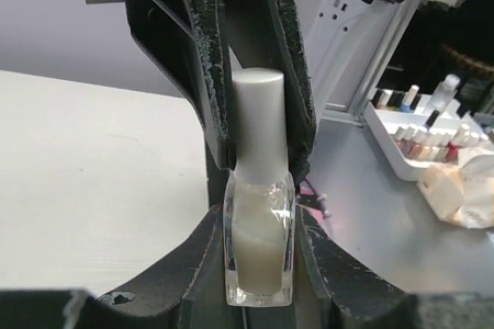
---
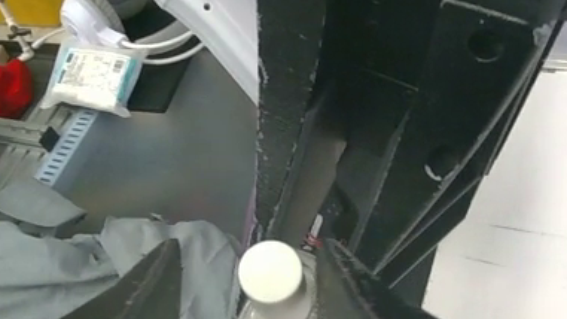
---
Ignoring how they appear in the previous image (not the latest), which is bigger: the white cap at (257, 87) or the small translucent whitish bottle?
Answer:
The small translucent whitish bottle
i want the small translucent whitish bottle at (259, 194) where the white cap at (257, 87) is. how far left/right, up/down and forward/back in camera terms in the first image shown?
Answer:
Left 0.0 cm, up 2.8 cm and back 0.8 cm
